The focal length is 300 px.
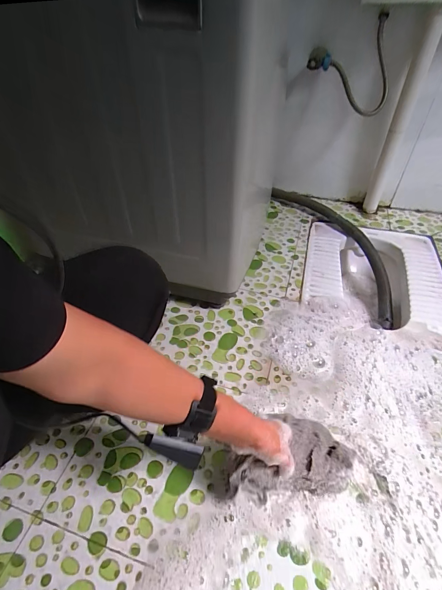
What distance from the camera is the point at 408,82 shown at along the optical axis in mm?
920

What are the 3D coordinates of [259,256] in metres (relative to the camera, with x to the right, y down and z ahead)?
(0.117, -0.117, 0.942)

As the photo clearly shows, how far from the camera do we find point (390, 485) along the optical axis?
49.8cm

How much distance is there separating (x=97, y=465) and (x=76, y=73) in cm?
62.9

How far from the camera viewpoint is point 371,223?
111.3 centimetres

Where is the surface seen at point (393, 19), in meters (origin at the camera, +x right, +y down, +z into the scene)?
(0.466, -0.745, 0.836)

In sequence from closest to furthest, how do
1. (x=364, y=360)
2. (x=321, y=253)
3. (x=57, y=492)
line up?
1. (x=57, y=492)
2. (x=364, y=360)
3. (x=321, y=253)

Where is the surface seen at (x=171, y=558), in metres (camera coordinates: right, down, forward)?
(-0.071, 0.376, 0.432)

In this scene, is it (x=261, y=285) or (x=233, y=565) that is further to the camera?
(x=261, y=285)

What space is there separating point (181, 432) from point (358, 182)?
120.4 cm

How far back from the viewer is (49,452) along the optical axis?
532 mm

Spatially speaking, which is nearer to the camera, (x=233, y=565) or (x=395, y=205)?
(x=233, y=565)

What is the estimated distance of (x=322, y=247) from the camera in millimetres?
1012

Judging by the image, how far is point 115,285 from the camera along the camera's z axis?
0.415m

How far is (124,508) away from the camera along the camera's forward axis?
0.475 metres

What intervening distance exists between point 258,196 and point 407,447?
923mm

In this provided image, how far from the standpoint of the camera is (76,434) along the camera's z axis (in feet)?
1.821

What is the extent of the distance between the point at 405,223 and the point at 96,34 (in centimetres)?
109.6

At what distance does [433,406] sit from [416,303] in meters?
0.315

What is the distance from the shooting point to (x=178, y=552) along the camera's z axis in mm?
438

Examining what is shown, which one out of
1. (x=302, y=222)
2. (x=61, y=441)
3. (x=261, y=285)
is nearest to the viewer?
(x=61, y=441)

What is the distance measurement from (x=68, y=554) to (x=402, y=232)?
3.972 feet
